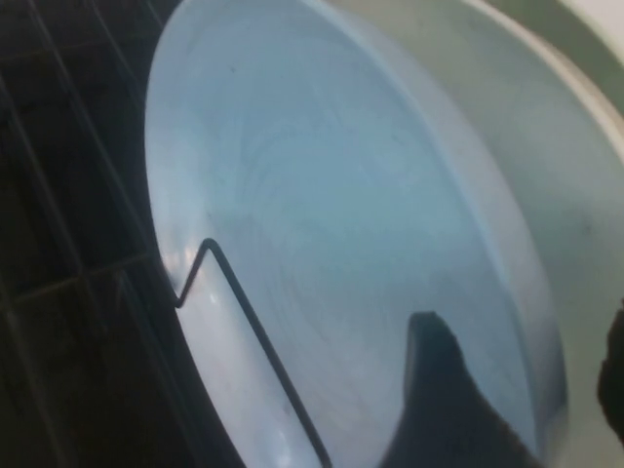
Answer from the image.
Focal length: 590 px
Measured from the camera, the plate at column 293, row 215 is 19.0 cm away.
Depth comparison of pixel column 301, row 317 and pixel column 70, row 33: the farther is pixel column 70, row 33.
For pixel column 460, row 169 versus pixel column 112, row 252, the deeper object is pixel column 112, row 252.
